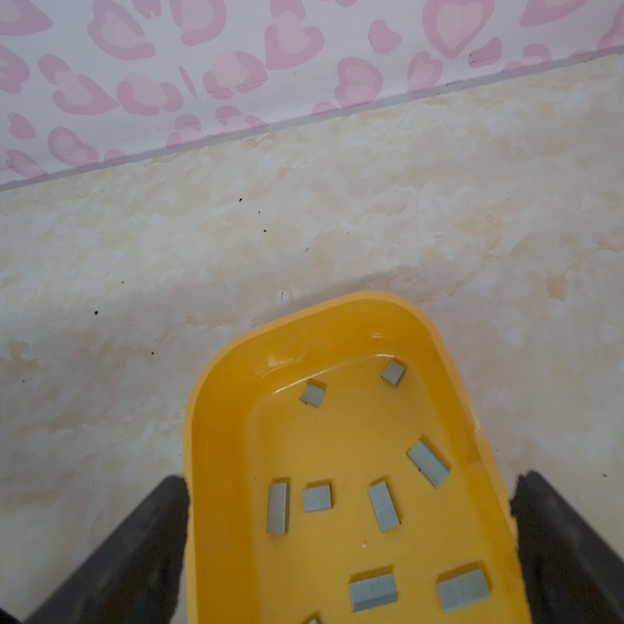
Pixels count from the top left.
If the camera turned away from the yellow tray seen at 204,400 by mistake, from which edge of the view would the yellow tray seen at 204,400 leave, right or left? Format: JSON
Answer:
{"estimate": "left"}
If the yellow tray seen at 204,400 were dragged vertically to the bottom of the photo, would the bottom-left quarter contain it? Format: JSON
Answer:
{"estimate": "yes"}
